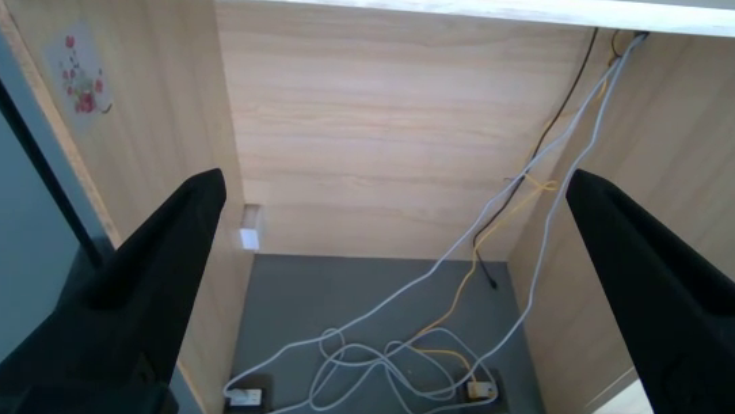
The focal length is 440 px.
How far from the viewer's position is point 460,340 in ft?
3.86

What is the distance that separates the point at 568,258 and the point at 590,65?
1.335ft

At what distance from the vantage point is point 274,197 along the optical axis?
113.0 centimetres

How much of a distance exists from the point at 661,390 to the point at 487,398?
1.12 meters

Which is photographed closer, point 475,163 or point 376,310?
point 475,163

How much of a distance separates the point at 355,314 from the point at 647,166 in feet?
2.44

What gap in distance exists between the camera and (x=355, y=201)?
1.15 m

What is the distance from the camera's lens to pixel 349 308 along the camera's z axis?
3.958 feet

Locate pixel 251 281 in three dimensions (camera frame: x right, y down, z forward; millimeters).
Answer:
(-306, 200, 1231)

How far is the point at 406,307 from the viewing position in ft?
4.00

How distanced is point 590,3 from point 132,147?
17.79 inches

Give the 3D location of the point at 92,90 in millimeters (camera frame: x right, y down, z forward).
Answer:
(-245, -104, 411)

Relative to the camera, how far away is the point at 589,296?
3.071 feet

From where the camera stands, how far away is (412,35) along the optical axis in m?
0.83

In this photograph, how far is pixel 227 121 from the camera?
3.017ft

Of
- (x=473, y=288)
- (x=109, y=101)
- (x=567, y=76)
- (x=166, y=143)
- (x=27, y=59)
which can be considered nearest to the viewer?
(x=27, y=59)

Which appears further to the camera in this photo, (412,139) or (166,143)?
(412,139)

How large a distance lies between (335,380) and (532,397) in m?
0.47

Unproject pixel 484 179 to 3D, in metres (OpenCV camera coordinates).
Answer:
(0.286, -0.064, 1.107)

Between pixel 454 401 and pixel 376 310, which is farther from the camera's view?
pixel 376 310

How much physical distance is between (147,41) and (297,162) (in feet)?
1.76

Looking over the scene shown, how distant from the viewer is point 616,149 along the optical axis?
0.86 metres

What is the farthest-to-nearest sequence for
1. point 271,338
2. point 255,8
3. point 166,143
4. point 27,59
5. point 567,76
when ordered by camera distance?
point 271,338
point 567,76
point 255,8
point 166,143
point 27,59
